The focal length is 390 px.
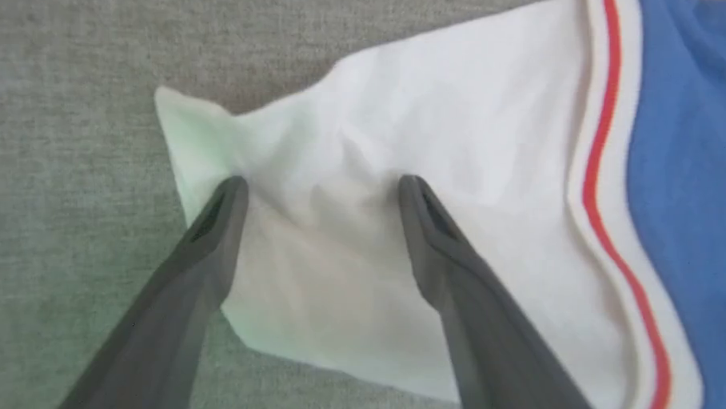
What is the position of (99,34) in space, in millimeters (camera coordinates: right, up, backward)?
(-54, 35, -71)

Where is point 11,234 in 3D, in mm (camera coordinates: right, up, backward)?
(-70, -7, -70)

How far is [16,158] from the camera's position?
6.8 centimetres

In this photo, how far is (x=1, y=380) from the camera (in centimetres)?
7.5

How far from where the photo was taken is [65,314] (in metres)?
0.077

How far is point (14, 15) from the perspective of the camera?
6.3 centimetres

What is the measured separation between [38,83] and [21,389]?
65 millimetres

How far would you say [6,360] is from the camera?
0.074 m

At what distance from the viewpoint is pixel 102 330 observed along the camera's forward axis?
0.081m

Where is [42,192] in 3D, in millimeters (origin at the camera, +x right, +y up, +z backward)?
(-65, 2, -71)

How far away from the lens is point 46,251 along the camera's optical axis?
74mm

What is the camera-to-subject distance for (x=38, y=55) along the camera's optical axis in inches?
2.62

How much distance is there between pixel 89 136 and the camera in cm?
7.4
